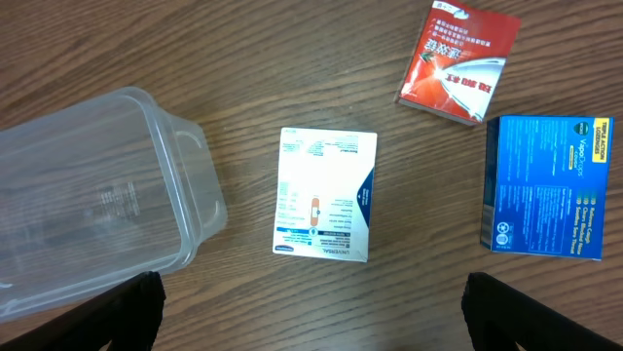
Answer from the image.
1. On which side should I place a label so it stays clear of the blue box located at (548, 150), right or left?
left
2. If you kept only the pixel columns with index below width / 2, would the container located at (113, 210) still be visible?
yes
